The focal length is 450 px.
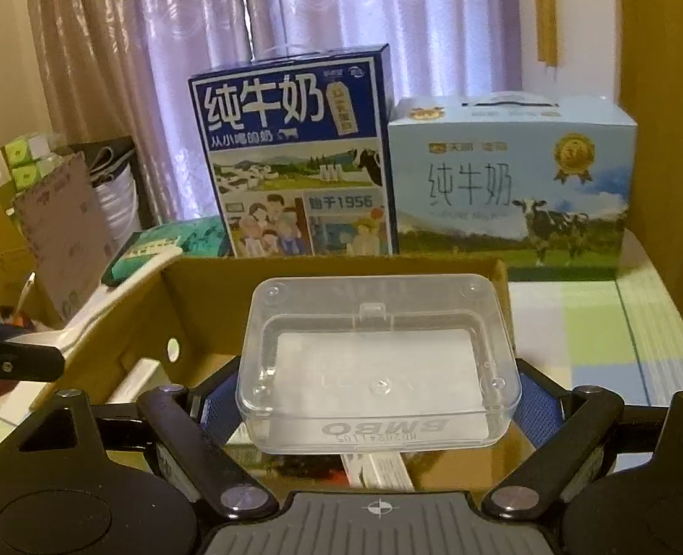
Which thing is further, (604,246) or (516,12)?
(516,12)

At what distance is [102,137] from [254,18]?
33.30 inches

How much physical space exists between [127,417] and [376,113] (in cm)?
44.0

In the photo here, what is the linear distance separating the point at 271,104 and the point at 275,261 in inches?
7.50

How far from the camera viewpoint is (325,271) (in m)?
0.403

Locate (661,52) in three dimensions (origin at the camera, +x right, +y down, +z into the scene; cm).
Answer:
(42.2, -29.8, 45.4)

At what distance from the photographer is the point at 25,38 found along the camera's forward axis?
1.448m

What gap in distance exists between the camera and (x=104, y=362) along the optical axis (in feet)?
1.205

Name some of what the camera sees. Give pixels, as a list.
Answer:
- clear plastic case [377, 358]
- spoon handle [99, 306]

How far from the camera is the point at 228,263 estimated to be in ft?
1.404

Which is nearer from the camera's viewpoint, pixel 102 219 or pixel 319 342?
pixel 319 342

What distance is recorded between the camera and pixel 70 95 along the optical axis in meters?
1.602

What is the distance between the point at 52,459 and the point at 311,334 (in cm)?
8.0

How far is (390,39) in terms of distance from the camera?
4.150 feet

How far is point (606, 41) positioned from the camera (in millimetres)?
507

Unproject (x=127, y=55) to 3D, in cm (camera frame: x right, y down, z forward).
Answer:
(-77.7, -76.8, 138.4)

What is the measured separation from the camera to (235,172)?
1.788 feet

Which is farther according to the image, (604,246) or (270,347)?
(604,246)
